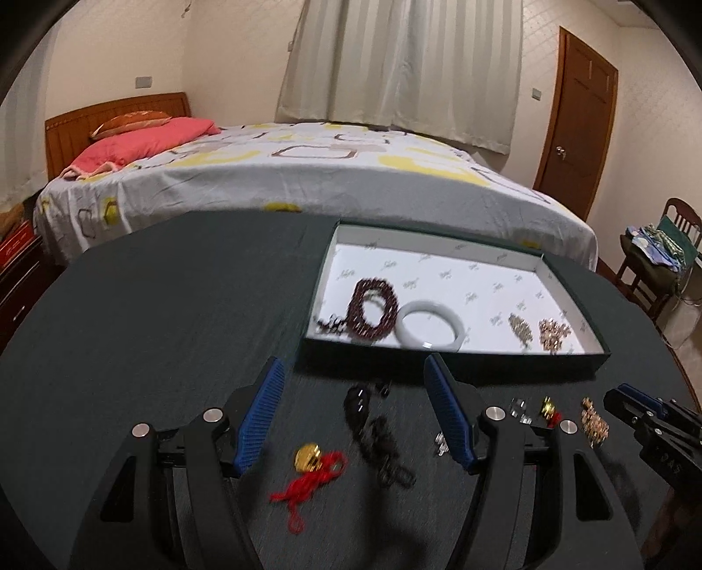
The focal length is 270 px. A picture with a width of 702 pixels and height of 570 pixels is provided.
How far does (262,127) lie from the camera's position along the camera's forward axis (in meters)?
1.357

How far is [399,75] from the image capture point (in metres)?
1.326

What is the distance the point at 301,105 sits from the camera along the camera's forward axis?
148.1cm

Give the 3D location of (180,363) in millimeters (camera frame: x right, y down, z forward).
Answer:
(-150, 60, 192)

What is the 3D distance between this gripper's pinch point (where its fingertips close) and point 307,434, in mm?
77

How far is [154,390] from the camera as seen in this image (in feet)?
0.544

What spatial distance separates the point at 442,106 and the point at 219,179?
1.619 metres

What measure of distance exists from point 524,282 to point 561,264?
24.3 centimetres

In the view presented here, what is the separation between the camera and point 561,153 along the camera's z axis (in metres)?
1.487

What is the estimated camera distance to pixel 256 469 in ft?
0.450

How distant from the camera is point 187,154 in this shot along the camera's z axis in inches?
26.98

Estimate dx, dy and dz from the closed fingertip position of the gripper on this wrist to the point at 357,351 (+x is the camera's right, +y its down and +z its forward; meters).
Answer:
(0.002, 0.007, 0.060)

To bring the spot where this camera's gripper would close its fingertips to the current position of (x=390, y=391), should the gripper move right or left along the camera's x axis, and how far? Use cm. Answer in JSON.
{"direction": "right", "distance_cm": 2.8}

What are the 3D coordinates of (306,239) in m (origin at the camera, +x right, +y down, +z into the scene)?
(-0.073, -0.081, 0.397)

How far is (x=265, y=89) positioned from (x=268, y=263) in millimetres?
1887

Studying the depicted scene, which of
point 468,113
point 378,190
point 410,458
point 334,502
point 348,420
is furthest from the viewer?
point 468,113

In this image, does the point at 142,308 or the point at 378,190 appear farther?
the point at 378,190

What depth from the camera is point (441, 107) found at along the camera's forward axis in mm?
1419

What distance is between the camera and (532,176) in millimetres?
1708

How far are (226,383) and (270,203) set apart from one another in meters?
0.427

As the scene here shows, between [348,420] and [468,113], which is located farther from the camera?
[468,113]

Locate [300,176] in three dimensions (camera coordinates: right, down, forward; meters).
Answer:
(-0.110, -0.239, 0.505)

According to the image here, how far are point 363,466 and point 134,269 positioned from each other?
38.4 centimetres

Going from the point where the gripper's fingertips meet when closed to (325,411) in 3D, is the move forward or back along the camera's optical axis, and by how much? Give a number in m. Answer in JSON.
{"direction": "forward", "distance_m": 0.049}

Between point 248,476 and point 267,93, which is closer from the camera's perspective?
point 248,476

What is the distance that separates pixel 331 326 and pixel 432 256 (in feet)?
0.662

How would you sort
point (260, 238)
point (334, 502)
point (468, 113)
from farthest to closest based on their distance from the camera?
point (468, 113)
point (260, 238)
point (334, 502)
